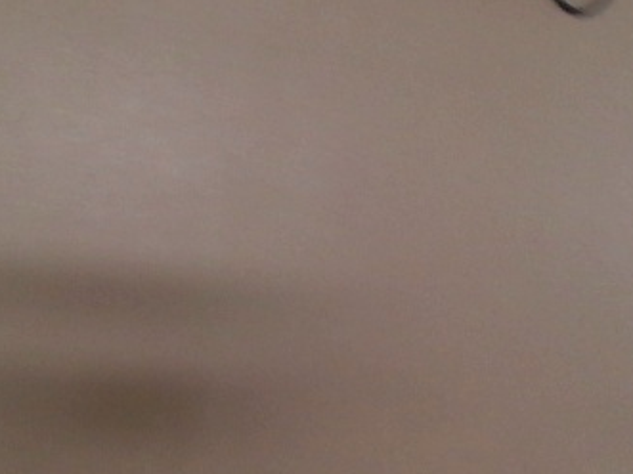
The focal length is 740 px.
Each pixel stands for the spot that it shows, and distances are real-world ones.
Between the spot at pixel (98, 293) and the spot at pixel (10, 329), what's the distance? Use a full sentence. Measured in 3D, the distance from the spot at pixel (98, 293) to the spot at pixel (10, 329) is 0.062 m.
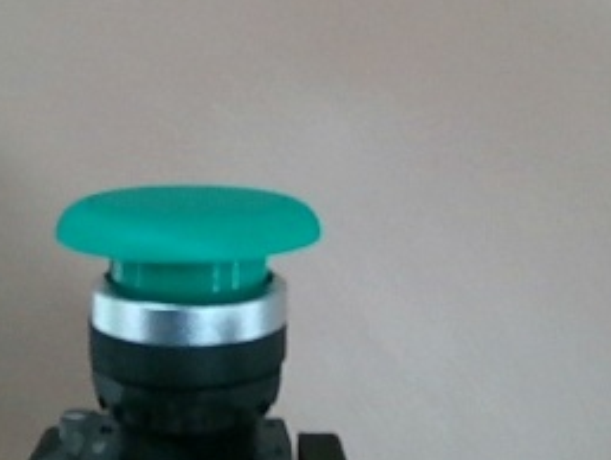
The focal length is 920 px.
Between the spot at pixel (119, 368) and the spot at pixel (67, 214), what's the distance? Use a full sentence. Measured in 3D, the distance from the spot at pixel (119, 368) to the spot at pixel (67, 214) is 0.025 m.
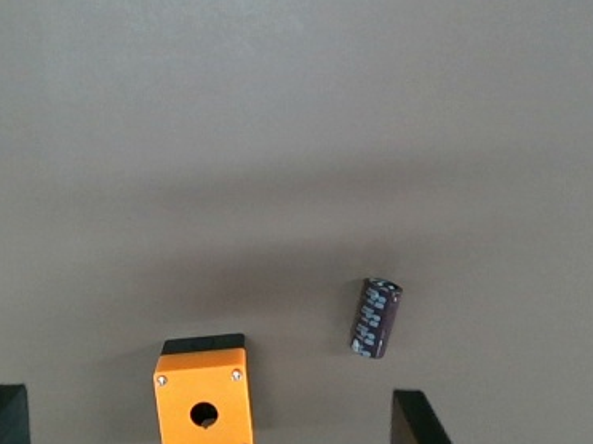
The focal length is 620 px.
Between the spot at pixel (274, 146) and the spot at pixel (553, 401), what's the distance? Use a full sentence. Measured in 3D, the distance from the spot at pixel (274, 146) to the spot at pixel (553, 401) is 0.351 m.
